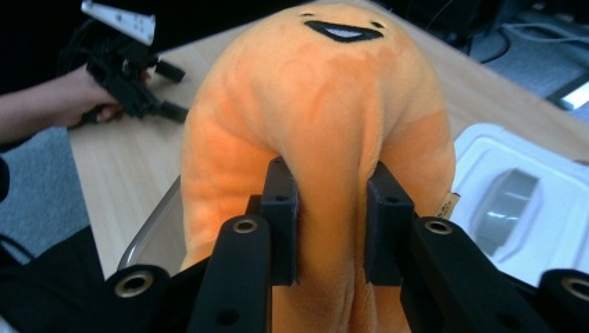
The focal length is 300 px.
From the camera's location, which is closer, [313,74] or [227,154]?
[313,74]

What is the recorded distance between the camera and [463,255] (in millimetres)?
62

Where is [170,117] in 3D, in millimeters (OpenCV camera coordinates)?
(-164, -65, 398)

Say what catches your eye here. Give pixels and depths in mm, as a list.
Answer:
- white lid [521,201]: 283 mm
- plush toy [327,131]: 85 mm

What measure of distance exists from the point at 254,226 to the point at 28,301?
1.300 feet

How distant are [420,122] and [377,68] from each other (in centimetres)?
3.6

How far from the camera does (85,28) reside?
362 millimetres

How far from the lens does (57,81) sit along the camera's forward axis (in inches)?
14.68

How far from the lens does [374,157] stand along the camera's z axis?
9.1 cm

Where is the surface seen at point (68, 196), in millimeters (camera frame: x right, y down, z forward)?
(-808, 109, 1075)

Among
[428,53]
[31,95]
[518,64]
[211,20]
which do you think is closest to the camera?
[31,95]

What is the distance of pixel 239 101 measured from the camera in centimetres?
10.2

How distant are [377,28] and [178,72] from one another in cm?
41.8

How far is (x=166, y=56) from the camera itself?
1.731 ft

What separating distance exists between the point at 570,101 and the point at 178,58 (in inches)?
63.10

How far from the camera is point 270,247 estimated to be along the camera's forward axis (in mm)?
66

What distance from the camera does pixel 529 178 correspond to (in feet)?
0.995

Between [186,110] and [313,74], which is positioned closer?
[313,74]
